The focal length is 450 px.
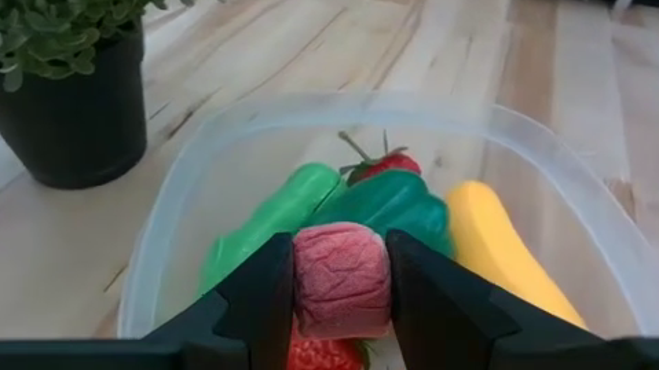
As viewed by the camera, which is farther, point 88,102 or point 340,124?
point 340,124

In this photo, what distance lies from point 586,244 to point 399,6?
0.973 ft

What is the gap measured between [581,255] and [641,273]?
26 millimetres

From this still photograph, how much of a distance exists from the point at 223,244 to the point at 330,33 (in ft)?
0.86

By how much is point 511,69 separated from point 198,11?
10.99 inches

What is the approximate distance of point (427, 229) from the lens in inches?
6.26

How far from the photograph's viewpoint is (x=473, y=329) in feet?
0.21

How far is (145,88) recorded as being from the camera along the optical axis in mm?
308

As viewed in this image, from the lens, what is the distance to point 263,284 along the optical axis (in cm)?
7.7

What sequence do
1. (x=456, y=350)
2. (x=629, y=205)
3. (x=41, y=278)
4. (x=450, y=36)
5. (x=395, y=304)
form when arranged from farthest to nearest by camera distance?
(x=450, y=36), (x=629, y=205), (x=41, y=278), (x=395, y=304), (x=456, y=350)

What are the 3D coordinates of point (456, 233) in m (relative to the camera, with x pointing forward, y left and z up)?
(0.177, -0.049, -0.019)

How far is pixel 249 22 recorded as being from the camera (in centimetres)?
39.4

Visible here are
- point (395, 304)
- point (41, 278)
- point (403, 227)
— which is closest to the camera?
point (395, 304)

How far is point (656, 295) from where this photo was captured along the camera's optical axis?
20.8 cm

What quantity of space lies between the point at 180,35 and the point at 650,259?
35.8 centimetres

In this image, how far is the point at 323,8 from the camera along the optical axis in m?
0.42

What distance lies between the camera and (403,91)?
321 mm

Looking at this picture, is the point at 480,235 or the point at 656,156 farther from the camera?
the point at 656,156

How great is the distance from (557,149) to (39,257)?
0.29 meters

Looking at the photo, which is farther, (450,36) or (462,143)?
(450,36)

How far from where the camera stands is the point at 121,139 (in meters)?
0.23

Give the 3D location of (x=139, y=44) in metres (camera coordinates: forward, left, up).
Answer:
(0.204, 0.090, 0.067)

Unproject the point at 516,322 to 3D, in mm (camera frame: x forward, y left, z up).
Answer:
(65, -26, -19)
